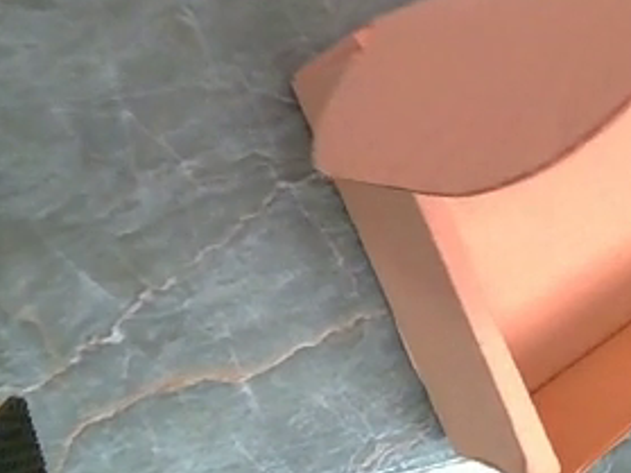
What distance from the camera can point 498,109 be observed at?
0.369 feet

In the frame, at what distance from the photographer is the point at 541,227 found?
0.236 meters

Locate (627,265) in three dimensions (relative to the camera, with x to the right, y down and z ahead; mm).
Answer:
(88, 8, 246)

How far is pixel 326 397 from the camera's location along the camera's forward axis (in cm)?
21.7

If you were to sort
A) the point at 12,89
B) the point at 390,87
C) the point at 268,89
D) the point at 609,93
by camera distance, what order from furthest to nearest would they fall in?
the point at 268,89 > the point at 12,89 > the point at 390,87 > the point at 609,93

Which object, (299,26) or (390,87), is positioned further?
(299,26)

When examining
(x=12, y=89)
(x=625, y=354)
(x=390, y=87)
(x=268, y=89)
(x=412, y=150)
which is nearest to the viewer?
(x=412, y=150)

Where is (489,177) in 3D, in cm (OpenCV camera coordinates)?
(2.1, -0.7, 10.4)

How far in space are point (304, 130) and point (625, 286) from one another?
0.103 m

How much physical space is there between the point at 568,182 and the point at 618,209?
0.019m

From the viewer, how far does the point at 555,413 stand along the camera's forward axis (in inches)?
8.71

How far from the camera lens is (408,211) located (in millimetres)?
186

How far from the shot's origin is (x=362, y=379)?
8.68 inches

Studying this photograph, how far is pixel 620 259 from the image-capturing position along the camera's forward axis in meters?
0.245

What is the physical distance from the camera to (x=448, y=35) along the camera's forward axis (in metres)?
0.142

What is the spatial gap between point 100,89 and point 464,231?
95 millimetres

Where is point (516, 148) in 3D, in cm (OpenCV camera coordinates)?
(2.4, -1.0, 10.3)

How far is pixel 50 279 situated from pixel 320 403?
6.8 cm

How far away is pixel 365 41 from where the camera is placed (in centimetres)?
17.3

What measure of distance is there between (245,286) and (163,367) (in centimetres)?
2.5

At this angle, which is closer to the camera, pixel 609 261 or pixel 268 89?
pixel 268 89

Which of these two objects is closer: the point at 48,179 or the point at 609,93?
the point at 609,93

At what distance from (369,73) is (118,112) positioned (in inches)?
2.59
